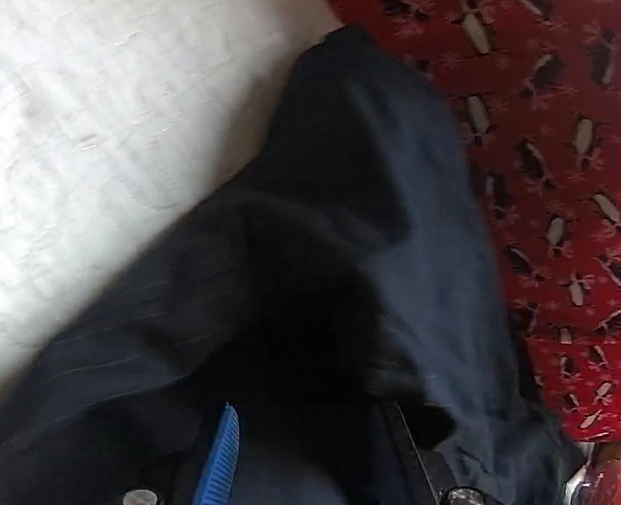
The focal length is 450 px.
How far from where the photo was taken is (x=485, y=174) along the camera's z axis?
0.412 meters

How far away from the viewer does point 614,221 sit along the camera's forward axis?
1.272 ft

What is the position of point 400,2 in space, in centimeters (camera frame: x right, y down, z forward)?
(7.4, -21.2, 33.7)

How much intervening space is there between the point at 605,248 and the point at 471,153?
0.182m

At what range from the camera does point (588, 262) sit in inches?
16.81

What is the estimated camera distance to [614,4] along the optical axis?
267 mm

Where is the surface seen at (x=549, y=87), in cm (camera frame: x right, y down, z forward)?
(20.4, -14.8, 33.6)

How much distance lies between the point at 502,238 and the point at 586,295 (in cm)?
13.2

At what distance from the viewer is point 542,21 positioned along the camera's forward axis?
11.92 inches

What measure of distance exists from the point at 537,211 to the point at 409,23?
0.723ft

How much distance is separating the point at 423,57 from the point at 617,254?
28.8cm

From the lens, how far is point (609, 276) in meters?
0.427

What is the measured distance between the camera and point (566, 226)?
16.24 inches

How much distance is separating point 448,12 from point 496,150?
13.5 cm

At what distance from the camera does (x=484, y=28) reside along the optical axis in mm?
326

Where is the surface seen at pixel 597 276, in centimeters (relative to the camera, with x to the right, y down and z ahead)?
(31.8, 1.9, 43.3)

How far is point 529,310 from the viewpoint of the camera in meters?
0.497
